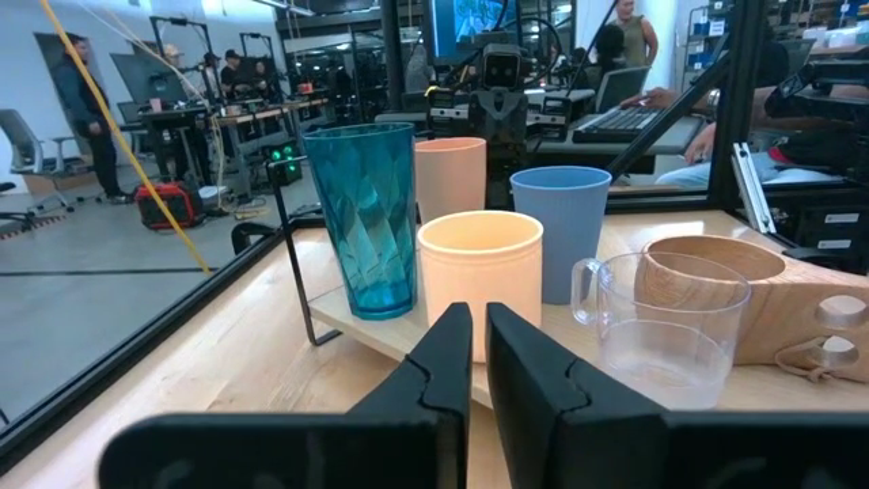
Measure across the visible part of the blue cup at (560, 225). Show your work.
Real span: about 12.2 cm
Opposite edges: (560, 167), (560, 303)
Apparent span = 303 - 167 = 136 px
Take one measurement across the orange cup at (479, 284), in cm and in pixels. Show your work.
Real span: about 11.3 cm
Opposite edges: (479, 211), (479, 361)
Apparent span = 361 - 211 = 150 px
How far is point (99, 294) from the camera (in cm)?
262.2
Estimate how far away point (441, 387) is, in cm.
6.4
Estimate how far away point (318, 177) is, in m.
0.334
